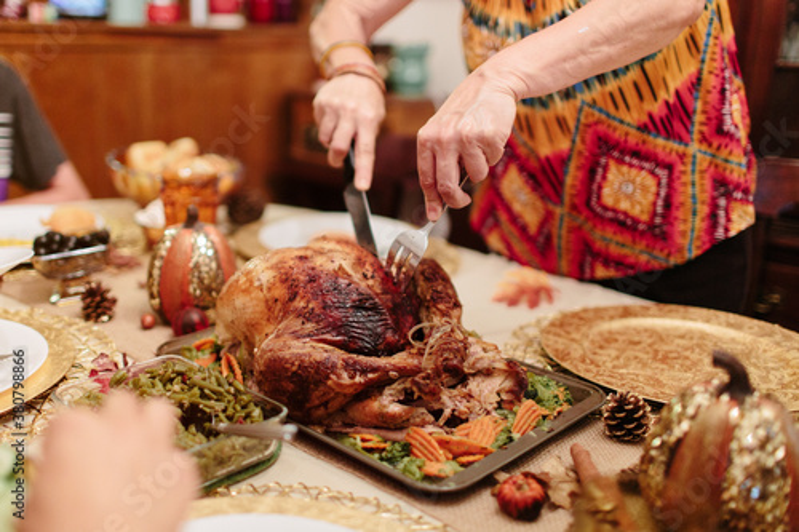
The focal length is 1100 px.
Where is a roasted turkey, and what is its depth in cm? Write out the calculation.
Location: (360, 339)
Endpoints: (219, 294), (523, 390)
Apparent size = √((523 − 219)² + (390 − 294)²) = 319 px
Real size ≈ 33.4 cm
Distance = focal length × real size / apparent size = 1100 × 33.4 / 319 = 115.2 cm
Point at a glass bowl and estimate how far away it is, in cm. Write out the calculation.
Location: (216, 449)
Endpoints: (63, 385), (274, 460)
Apparent size = √((274 − 63)² + (460 − 385)²) = 224 px
Real size ≈ 20.5 cm
Distance = focal length × real size / apparent size = 1100 × 20.5 / 224 = 100.7 cm
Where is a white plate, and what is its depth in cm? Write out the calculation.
Location: (261, 523)
Endpoints: (186, 523), (352, 529)
Apparent size = √((352 − 186)² + (529 − 523)²) = 166 px
Real size ≈ 13.5 cm
Distance = focal length × real size / apparent size = 1100 × 13.5 / 166 = 89.5 cm
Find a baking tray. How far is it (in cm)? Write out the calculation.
Location: (477, 468)
Endpoints: (160, 353), (601, 404)
Apparent size = √((601 − 160)² + (404 − 353)²) = 444 px
Real size ≈ 43.1 cm
Distance = focal length × real size / apparent size = 1100 × 43.1 / 444 = 106.8 cm
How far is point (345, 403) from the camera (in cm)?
110.1
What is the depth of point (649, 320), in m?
1.425
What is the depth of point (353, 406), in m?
1.098
